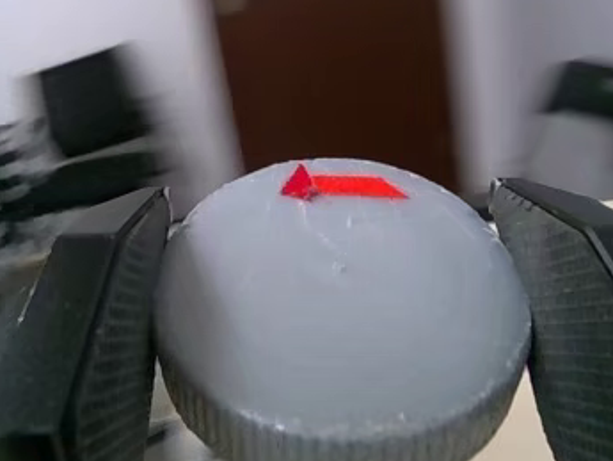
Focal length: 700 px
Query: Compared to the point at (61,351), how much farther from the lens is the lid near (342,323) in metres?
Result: Approximately 0.021 m
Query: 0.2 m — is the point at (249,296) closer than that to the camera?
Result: Yes
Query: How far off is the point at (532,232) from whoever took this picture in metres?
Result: Approximately 0.094 m
